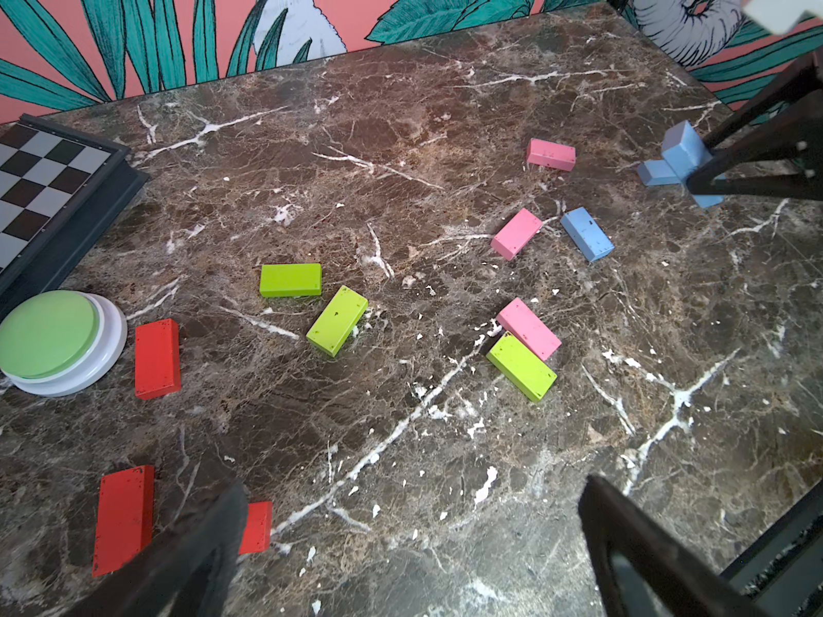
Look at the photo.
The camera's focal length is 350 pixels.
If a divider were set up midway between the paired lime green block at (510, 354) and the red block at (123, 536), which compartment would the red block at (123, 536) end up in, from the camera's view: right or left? left
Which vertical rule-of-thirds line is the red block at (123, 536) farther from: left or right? right
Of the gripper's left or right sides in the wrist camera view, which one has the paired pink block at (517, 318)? right
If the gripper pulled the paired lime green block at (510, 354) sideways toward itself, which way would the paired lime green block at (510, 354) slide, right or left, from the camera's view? left
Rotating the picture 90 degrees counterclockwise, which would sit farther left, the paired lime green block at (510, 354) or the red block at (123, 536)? the paired lime green block
